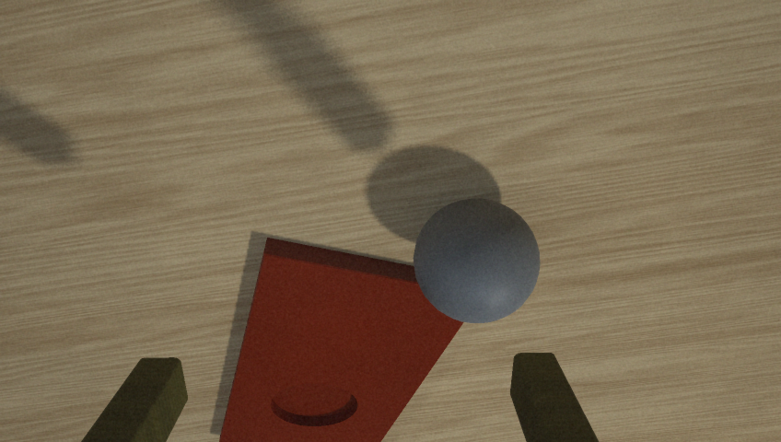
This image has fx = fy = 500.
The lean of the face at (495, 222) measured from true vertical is 10°.
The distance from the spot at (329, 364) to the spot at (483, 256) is 11.4 centimetres.
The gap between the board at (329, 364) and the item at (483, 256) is 1.1 centimetres.
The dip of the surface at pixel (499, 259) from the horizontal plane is 50°.
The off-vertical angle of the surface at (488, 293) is 71°.
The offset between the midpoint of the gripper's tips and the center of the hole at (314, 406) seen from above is 12.7 centimetres.
